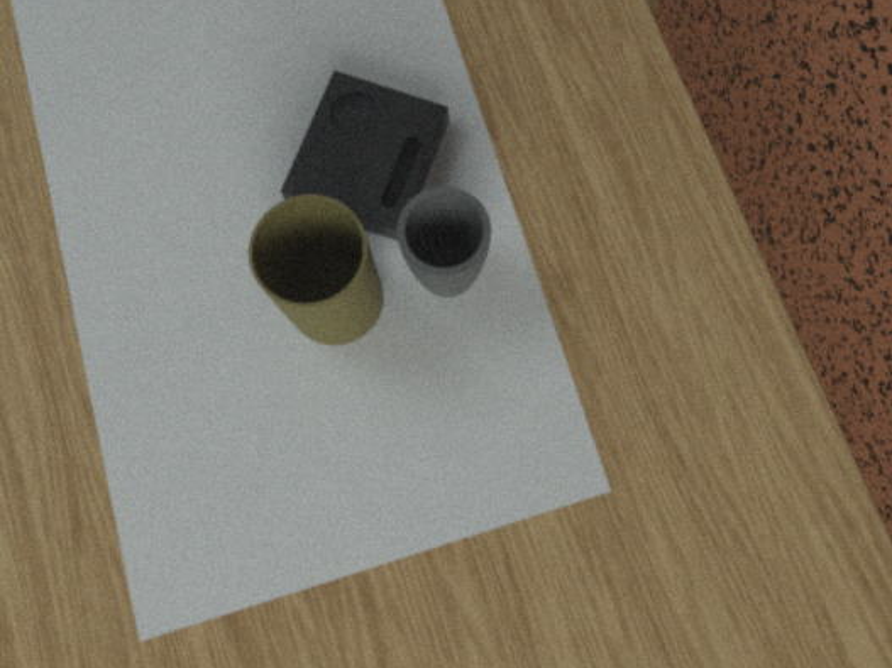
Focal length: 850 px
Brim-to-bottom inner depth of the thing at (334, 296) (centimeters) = 9
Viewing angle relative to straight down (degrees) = 13
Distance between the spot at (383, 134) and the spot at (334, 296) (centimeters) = 15
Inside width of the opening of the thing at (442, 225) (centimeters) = 4
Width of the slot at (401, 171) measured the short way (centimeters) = 1
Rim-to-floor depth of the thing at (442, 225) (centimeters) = 7
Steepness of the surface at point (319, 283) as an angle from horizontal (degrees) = 0
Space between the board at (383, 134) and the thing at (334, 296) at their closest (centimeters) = 2
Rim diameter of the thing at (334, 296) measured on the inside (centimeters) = 6
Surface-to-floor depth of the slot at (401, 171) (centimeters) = 1
